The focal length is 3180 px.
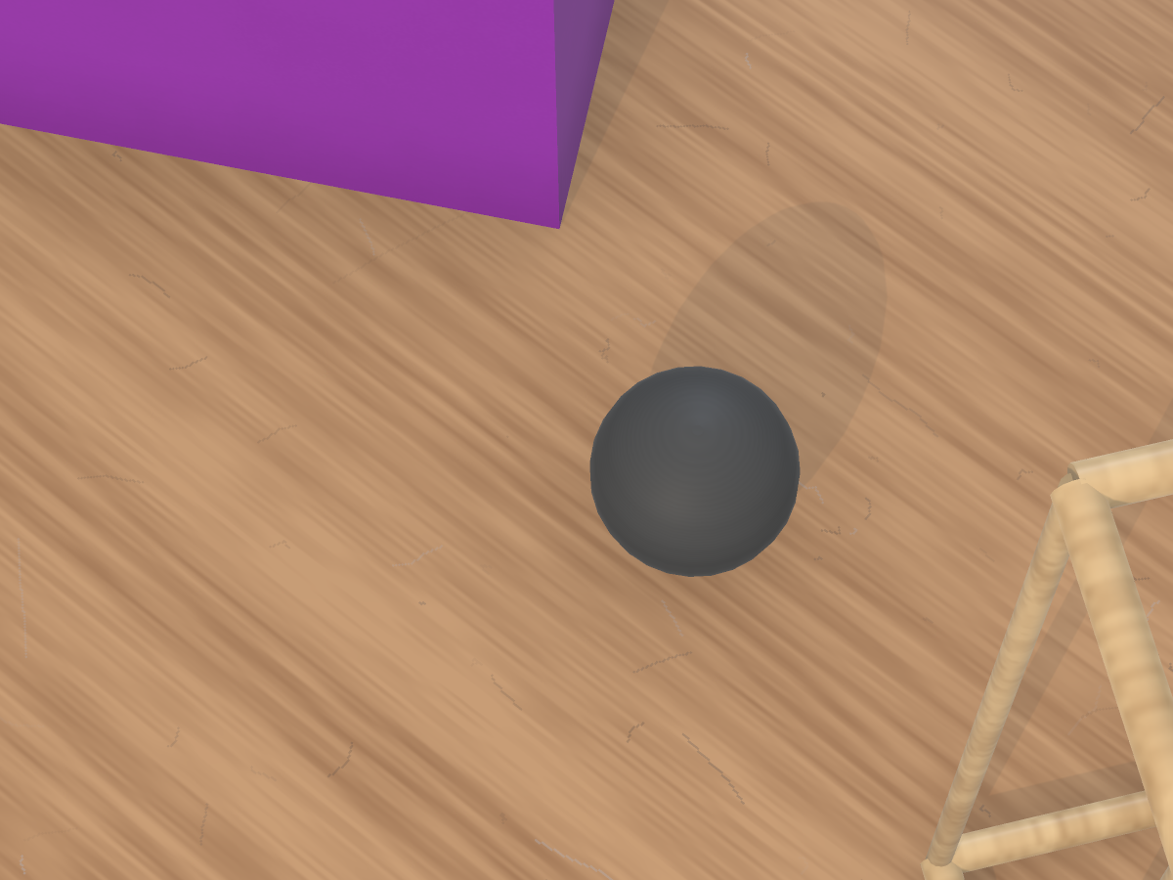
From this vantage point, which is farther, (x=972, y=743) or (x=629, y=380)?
(x=629, y=380)

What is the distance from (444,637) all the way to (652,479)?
0.06m

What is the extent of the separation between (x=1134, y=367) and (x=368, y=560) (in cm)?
15.7

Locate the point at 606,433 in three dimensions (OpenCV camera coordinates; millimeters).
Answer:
(4, -1, 595)

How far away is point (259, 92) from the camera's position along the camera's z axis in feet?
2.02

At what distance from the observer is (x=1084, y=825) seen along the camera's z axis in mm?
588

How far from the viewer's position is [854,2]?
66.5cm

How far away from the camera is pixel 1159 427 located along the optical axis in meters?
0.63

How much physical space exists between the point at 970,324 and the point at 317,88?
0.453ft

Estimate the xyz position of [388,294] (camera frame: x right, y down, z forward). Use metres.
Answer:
(-0.040, -0.029, 0.639)

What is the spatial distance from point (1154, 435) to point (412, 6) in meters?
0.17

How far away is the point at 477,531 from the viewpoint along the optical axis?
0.62 meters

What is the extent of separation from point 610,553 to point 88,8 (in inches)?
5.67

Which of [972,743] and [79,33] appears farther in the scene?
[79,33]

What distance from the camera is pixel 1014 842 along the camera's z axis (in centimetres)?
58.6

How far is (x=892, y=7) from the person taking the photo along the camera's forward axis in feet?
2.18

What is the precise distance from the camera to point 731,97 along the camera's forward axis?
656mm

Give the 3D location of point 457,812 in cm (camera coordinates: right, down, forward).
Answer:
(-2.4, 7.0, 59.7)

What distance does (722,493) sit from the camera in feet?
1.91

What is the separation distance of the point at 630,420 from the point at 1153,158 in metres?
0.14
